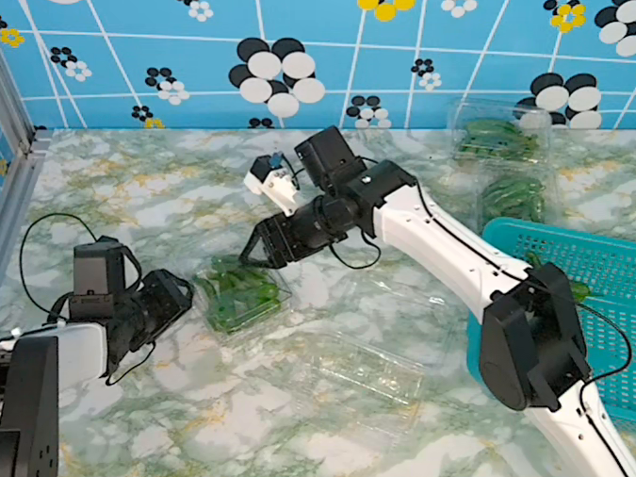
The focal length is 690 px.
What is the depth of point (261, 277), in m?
0.98
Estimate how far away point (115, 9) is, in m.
1.07
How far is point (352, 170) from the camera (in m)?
0.85
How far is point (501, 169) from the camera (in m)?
1.12
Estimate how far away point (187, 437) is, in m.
0.89
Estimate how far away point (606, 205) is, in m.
1.14
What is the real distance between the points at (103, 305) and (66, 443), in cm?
23.9
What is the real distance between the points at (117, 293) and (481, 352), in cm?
41.1
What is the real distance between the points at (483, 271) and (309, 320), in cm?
37.6
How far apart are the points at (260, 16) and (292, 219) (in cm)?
36.7
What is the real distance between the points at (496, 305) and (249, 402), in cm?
41.5
